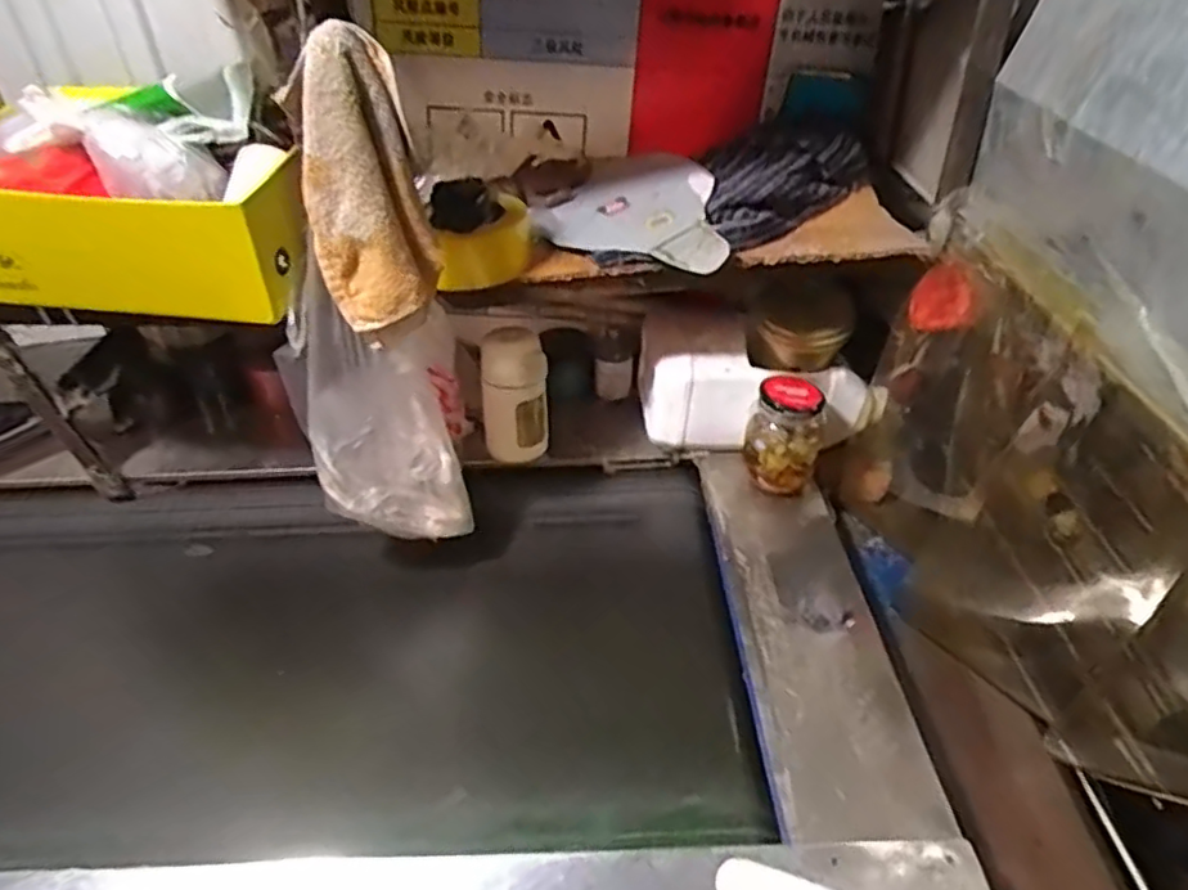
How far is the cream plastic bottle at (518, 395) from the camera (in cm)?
94.4
